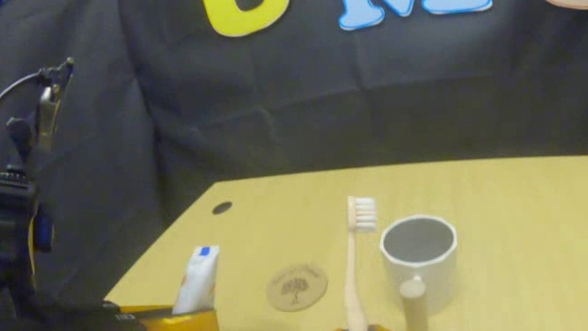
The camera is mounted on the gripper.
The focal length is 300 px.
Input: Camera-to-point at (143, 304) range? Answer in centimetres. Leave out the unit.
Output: 41.3
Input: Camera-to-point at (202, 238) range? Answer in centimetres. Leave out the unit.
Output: 57.2
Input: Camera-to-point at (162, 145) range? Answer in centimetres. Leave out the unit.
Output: 111.1
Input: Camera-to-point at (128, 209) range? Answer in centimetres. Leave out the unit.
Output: 93.0
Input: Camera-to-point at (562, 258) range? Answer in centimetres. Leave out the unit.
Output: 22.8
